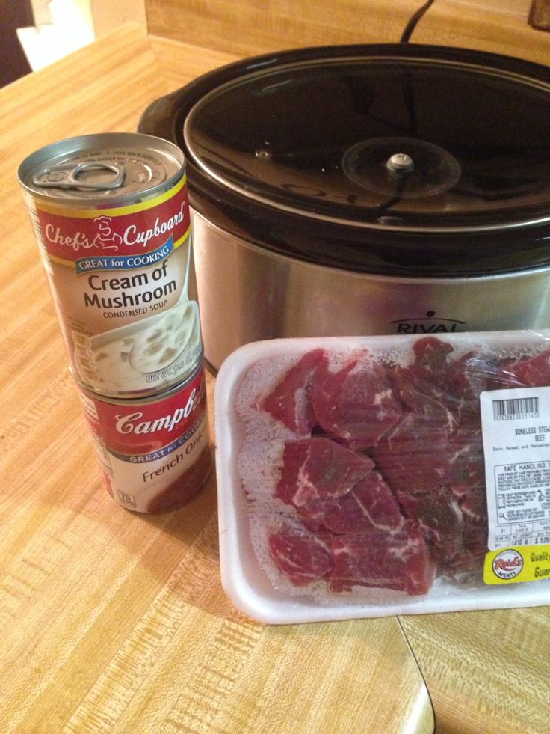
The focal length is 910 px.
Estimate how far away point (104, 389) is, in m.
0.405
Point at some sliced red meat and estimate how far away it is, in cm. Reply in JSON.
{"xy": [382, 561], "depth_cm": 41.8}
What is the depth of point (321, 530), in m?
0.423
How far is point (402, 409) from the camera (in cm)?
43.4
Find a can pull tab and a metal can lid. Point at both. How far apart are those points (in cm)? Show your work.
Can pull tab: at (76, 178), depth ≈ 38.3 cm
Metal can lid: at (102, 168), depth ≈ 38.9 cm
Difference in the image plane ≈ 1.1 cm
Depth difference = 38.9 − 38.3 = 0.6 cm
Straight-line distance = √(difference in the image plane² + depth difference²) = √(1.1² + 0.6²) = 1.3 cm
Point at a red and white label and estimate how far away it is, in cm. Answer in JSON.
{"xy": [152, 446], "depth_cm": 43.0}
